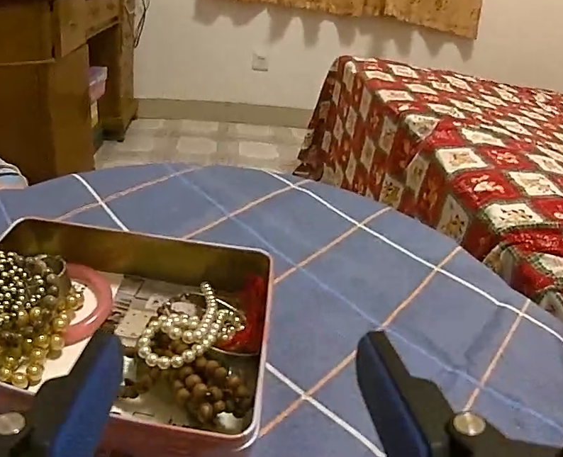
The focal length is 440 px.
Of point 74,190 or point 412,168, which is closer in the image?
point 74,190

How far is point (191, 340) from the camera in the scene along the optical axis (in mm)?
226

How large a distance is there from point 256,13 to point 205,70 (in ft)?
1.355

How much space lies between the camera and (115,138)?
6.613ft

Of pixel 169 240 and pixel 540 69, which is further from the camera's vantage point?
pixel 540 69

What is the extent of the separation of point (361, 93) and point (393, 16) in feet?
4.238

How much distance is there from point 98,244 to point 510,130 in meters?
0.936

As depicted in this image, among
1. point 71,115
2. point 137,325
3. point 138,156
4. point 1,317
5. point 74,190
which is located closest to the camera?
point 1,317

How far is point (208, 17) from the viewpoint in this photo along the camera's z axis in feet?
6.686

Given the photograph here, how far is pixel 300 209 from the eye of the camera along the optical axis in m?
0.438

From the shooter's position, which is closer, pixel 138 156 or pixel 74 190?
pixel 74 190

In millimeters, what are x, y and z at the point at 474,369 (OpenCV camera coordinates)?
(143, 102, 284)

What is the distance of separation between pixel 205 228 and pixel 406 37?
7.286ft

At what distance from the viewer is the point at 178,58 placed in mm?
2147

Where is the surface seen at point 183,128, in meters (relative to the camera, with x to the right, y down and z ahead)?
(-0.511, -0.528, 2.208)

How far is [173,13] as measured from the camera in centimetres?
200.2

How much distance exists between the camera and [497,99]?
3.878ft

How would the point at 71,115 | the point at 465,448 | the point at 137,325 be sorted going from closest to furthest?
the point at 465,448, the point at 137,325, the point at 71,115

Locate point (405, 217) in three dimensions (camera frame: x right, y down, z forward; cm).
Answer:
(13.2, -1.1, 44.7)

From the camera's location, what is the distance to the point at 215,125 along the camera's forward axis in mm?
2298

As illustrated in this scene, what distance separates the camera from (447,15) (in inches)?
80.79

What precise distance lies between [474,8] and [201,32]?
1.522 metres

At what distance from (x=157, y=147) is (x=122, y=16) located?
65.1cm
